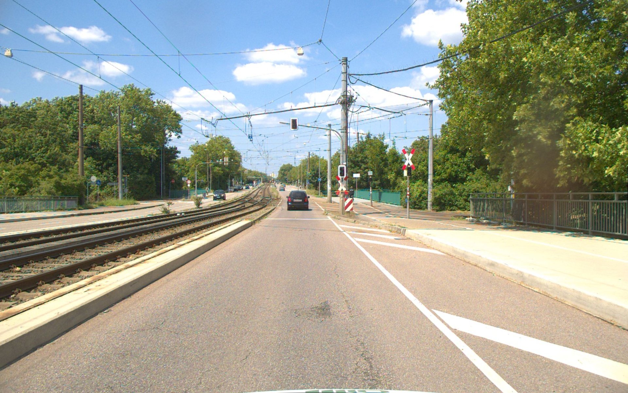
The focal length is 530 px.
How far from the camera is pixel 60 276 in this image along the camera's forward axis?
27.8ft

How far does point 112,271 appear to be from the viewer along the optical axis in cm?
891

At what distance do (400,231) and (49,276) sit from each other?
1530 cm

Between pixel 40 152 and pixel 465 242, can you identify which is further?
pixel 40 152

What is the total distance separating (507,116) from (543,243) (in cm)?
682

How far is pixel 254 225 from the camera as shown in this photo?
25582mm

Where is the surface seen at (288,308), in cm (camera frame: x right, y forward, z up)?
(-41, 713, -148)

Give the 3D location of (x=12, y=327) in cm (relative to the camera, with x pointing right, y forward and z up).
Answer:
(-293, 505, -122)

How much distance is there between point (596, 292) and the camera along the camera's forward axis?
23.4 feet

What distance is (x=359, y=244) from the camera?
1639 centimetres

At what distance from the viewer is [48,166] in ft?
158

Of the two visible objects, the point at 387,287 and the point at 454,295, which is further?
the point at 387,287

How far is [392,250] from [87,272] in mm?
8207

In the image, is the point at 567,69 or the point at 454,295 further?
the point at 567,69

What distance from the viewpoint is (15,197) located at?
126 ft

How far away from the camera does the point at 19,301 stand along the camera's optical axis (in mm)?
7011

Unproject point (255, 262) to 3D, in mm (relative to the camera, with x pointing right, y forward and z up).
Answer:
(-1427, 11895, -1476)

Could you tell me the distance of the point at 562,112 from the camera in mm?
15468

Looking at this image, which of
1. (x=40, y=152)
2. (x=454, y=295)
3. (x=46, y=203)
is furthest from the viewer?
(x=40, y=152)

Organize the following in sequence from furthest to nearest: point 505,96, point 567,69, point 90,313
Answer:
1. point 505,96
2. point 567,69
3. point 90,313

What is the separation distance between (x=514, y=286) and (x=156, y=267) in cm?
626

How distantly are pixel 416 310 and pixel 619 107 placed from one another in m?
12.6

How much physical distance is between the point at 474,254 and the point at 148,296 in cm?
748
